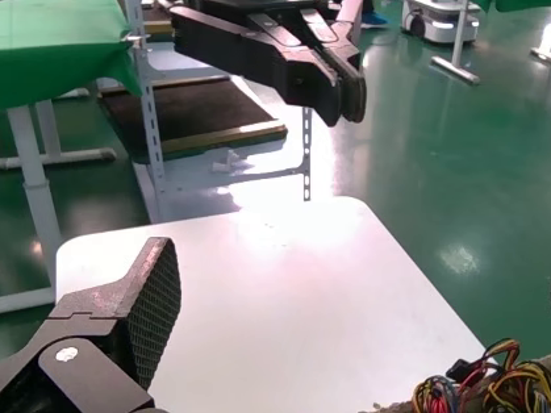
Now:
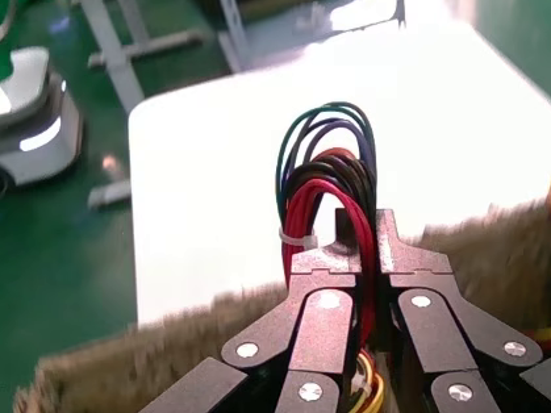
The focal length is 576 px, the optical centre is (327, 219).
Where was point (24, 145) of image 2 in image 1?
out of view
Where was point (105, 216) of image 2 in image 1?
out of view
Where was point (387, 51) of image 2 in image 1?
[296, 217]
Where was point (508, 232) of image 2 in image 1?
out of view
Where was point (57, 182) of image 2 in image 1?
out of view
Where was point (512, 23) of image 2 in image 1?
[400, 178]
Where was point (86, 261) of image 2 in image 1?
out of view
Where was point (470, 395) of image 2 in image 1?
out of view
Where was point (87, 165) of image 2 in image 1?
out of view
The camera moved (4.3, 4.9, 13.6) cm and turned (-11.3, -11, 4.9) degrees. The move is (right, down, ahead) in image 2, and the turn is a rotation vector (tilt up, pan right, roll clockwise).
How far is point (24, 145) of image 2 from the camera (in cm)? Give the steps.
Match in image 1: out of view, so can't triangulate
Depth by eye: about 180.3 cm
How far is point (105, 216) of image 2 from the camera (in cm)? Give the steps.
Match in image 1: out of view, so can't triangulate
Depth by eye: about 175.8 cm
